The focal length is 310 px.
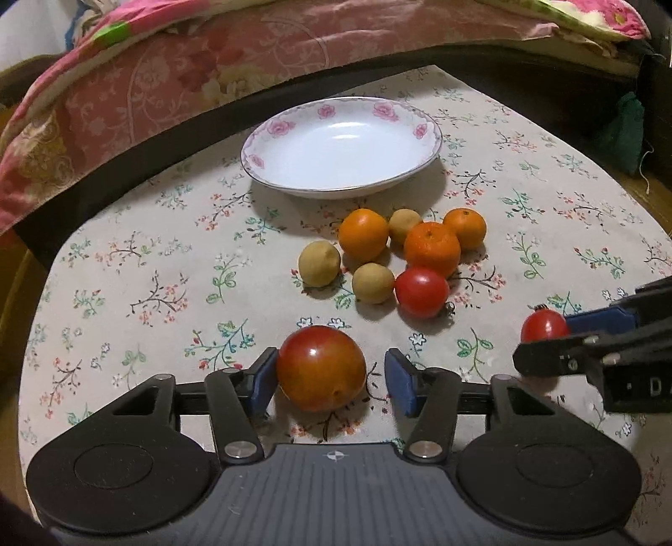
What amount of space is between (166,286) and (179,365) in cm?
7.3

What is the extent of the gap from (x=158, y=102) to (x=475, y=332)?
38.3cm

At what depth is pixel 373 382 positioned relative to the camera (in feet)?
0.529

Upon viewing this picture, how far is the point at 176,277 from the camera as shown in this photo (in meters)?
0.223

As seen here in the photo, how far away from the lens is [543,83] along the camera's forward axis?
1.535 feet

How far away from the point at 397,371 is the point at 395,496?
0.082 m

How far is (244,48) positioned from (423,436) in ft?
1.286

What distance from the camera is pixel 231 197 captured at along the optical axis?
279 millimetres

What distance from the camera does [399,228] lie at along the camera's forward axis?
20.3cm

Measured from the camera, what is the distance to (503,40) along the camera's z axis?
0.360 metres

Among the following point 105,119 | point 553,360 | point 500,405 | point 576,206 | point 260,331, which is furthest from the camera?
point 105,119

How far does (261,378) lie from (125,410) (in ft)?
0.186

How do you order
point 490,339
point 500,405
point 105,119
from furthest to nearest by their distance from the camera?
point 105,119 > point 490,339 > point 500,405

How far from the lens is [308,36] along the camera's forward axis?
289 mm

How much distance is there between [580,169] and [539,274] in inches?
7.50

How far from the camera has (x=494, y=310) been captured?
0.179m

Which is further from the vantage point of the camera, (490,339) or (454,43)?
(454,43)

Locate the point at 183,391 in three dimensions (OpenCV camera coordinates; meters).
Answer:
(-0.051, 0.036, 0.092)

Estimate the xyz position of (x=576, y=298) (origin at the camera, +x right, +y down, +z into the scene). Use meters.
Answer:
(0.169, 0.010, 0.173)

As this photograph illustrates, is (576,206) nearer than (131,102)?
Yes

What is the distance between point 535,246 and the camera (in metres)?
0.204

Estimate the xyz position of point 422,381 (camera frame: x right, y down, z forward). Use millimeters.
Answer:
(31, 35, 108)

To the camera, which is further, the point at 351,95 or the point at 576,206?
the point at 351,95
